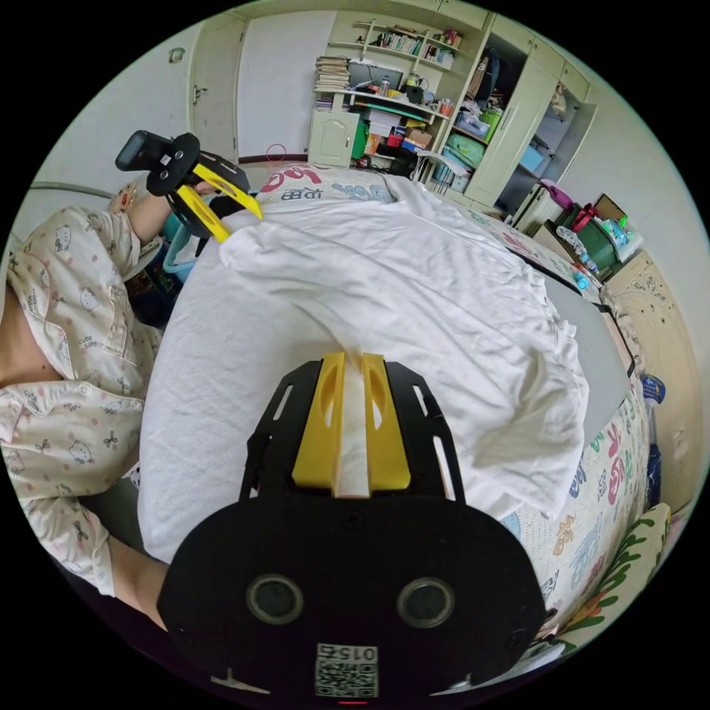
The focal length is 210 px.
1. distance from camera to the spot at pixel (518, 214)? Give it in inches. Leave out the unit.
80.2
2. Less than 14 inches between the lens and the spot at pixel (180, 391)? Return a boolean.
true
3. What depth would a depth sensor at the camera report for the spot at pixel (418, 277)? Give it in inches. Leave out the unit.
13.3
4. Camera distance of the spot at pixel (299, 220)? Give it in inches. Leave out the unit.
14.2
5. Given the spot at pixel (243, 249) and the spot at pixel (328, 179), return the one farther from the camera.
spot at pixel (328, 179)
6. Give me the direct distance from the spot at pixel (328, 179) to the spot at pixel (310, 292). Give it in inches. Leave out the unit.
23.1
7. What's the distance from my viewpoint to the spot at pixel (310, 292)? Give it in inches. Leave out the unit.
10.8
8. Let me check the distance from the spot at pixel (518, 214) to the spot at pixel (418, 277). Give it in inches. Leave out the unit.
135.3
